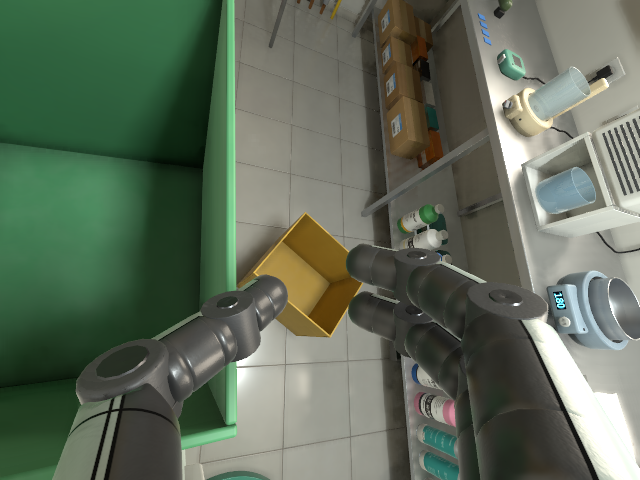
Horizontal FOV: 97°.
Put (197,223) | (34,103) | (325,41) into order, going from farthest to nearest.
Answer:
1. (325,41)
2. (197,223)
3. (34,103)

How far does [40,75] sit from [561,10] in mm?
1866

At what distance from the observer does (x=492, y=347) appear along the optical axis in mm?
58

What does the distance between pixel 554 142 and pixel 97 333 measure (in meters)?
1.40

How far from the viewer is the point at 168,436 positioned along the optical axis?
2.36 inches

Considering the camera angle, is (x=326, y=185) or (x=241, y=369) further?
(x=326, y=185)

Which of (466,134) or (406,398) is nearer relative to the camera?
(406,398)

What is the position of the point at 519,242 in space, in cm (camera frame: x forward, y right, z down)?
(78.5, 54.9, 0.7)

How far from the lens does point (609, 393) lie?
29.51 inches

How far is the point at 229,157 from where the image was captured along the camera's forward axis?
18.4 cm

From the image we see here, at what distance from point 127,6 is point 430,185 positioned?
1530mm

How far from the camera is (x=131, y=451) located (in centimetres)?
5.3

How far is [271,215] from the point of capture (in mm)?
1365

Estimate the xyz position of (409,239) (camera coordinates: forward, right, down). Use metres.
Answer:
(1.295, 0.406, -0.002)

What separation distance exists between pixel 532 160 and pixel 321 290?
0.94m

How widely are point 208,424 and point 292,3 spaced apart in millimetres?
2338

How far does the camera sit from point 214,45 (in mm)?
295

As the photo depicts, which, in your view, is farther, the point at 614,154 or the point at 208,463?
the point at 208,463

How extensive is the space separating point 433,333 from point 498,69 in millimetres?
1254

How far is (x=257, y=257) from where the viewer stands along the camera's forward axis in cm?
128.0

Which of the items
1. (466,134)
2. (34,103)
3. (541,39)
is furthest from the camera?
(466,134)

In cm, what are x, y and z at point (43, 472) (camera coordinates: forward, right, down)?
(11.3, -11.0, 9.2)

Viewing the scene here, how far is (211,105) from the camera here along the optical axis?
34.9cm
